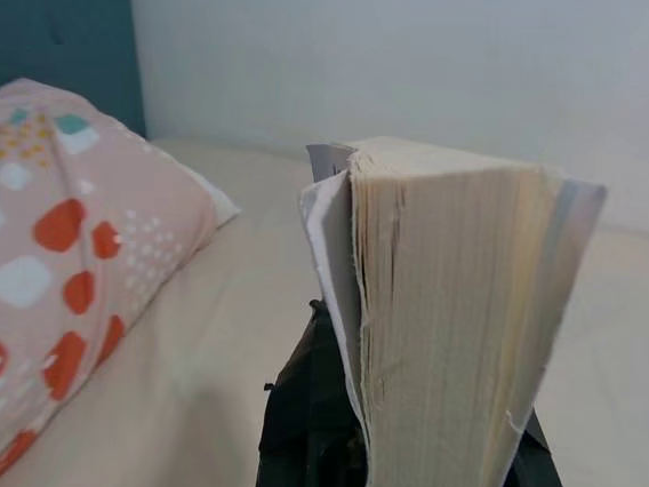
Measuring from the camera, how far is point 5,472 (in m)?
0.44

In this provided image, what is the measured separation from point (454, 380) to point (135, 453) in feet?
1.60

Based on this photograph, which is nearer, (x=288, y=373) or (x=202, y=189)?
(x=288, y=373)

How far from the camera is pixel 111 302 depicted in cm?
54.4

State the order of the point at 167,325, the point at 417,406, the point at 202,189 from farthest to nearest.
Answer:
the point at 202,189, the point at 167,325, the point at 417,406

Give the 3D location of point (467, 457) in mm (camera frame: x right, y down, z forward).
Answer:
(20, 30, 65)

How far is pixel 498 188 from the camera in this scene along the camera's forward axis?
0.06 m

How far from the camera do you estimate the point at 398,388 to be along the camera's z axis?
63mm

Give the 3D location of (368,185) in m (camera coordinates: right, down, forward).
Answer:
(0.006, -0.007, 0.059)

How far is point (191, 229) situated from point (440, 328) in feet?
2.22

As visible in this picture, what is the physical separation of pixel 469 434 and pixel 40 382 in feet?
1.65

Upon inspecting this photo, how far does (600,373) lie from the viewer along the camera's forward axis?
605 mm

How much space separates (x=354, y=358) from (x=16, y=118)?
699 mm

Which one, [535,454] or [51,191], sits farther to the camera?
[51,191]

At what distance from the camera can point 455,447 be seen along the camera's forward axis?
2.54 inches

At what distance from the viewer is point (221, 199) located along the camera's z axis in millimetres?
787

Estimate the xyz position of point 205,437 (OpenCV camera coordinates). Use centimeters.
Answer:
(-12.3, 19.9, 48.3)

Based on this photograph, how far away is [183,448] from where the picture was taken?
471 mm

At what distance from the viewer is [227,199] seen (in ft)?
2.66

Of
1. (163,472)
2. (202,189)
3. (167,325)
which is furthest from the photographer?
(202,189)

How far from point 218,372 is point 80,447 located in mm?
153

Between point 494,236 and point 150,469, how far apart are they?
486 mm
